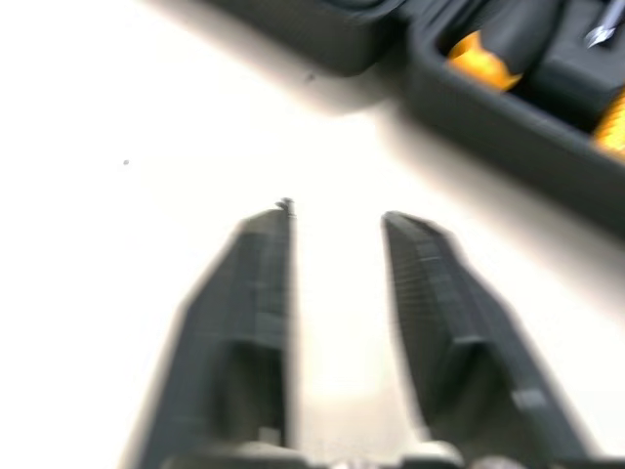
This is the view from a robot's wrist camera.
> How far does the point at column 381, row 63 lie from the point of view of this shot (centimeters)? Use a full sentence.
The point at column 381, row 63 lies at roughly 15.4 centimetres from the camera.
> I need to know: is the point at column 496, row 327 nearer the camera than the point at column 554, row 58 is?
Yep.
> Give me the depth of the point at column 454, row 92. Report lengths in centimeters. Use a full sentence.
The distance between the camera and the point at column 454, row 92 comes out to 12.4 centimetres.
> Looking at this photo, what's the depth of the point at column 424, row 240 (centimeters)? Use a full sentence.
The depth of the point at column 424, row 240 is 7.4 centimetres.
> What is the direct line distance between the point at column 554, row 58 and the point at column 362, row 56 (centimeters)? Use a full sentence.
Measured point to point, the point at column 554, row 58 and the point at column 362, row 56 are 6.5 centimetres apart.
